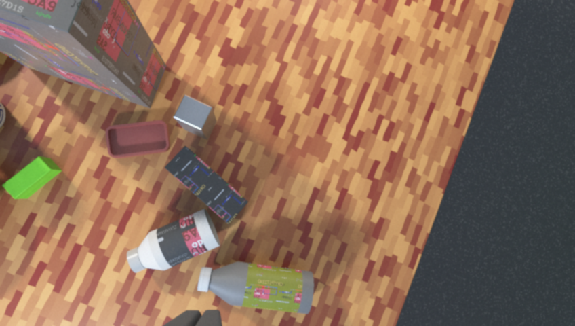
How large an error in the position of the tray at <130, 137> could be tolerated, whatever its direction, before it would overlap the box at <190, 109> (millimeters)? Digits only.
23
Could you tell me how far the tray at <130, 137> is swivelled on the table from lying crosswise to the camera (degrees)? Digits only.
9
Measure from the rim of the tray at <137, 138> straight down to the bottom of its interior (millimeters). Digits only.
8
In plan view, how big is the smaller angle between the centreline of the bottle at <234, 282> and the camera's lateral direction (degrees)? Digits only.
9
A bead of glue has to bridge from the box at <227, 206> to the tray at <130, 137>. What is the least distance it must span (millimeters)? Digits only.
25
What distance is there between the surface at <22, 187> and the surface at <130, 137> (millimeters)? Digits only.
141
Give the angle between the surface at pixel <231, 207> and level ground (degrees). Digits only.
0
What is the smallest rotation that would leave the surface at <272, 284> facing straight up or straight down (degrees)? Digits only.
21
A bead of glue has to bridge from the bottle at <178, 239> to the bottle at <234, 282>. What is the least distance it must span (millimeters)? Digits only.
16
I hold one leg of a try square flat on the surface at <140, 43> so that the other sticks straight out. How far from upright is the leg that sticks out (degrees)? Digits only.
90
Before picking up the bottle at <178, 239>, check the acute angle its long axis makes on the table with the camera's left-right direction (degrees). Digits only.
23
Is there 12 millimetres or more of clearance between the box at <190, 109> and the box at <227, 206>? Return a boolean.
true
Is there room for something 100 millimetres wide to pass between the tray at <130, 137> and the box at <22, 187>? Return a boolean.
false
